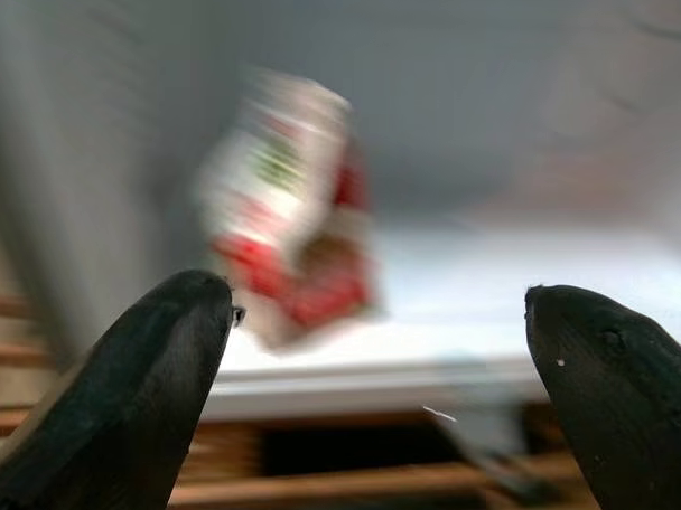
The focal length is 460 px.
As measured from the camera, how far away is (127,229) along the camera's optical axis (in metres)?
0.200

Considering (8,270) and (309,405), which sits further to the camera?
(309,405)

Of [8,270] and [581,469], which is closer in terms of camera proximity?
[581,469]

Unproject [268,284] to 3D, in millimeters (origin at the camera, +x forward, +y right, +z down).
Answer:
(226, -36, 15)

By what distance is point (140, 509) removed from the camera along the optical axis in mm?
65

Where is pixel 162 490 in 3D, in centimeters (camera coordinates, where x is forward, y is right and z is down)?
(7.1, -2.8, 3.7)

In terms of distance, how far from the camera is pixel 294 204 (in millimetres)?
210

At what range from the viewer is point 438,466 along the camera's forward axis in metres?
0.219

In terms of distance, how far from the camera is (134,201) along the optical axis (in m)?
0.207

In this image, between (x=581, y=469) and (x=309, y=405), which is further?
(x=309, y=405)

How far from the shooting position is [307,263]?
0.738ft

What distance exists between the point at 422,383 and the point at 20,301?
180 mm

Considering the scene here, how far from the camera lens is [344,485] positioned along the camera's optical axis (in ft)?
0.678

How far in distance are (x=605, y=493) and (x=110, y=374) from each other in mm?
80

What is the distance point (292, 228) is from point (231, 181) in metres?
0.039

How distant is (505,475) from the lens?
214 mm

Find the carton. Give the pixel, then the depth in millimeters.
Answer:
(292, 207), 211 millimeters

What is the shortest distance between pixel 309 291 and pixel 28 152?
0.130m
